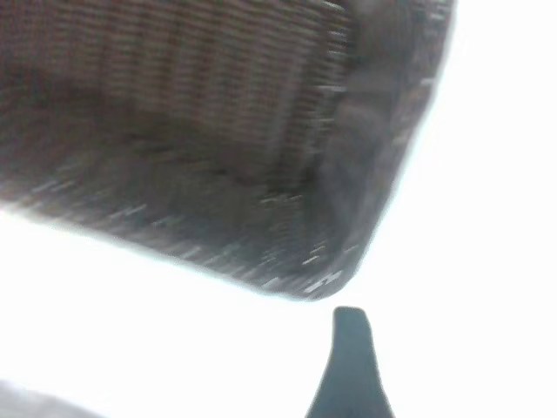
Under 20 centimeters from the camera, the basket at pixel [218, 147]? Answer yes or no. No
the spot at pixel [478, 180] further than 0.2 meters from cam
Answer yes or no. Yes
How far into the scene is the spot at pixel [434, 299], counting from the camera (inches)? Roughly 15.2 inches.
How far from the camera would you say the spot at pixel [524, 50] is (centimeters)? Looks like 34.0 centimeters.
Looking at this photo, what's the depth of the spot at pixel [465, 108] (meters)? About 0.352 meters.
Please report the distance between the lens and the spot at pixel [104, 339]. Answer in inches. It's roughly 16.5 inches from the lens.
